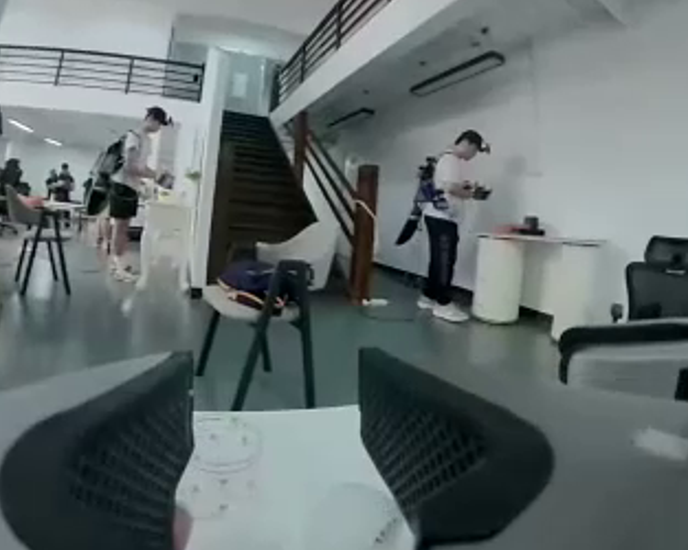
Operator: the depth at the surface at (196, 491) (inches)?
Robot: Around 11.9 inches.
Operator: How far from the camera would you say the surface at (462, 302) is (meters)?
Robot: Around 3.419 meters.
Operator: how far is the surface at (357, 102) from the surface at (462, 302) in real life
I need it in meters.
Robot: Around 3.139 meters.
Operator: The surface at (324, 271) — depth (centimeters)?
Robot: Around 128.0 centimeters.
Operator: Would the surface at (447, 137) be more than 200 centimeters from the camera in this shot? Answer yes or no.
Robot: Yes.
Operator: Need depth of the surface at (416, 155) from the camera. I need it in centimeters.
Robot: Around 418.0 centimeters.
